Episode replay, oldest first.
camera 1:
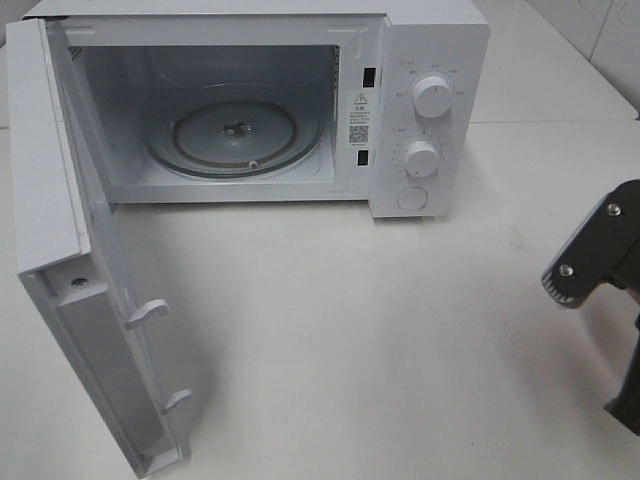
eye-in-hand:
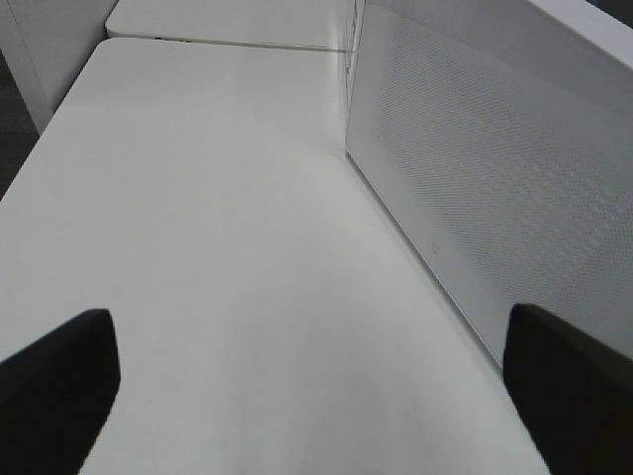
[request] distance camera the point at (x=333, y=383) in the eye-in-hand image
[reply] about 36.0cm
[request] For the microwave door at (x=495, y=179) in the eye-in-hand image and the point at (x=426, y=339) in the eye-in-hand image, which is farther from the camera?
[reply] the point at (x=426, y=339) in the eye-in-hand image
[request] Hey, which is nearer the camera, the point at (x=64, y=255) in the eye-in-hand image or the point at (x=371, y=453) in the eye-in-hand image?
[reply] the point at (x=371, y=453) in the eye-in-hand image
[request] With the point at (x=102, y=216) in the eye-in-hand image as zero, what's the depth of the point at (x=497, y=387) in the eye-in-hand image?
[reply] about -9.6cm
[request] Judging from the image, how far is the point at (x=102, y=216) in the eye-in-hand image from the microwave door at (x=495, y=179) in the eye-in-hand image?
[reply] about 34.6cm
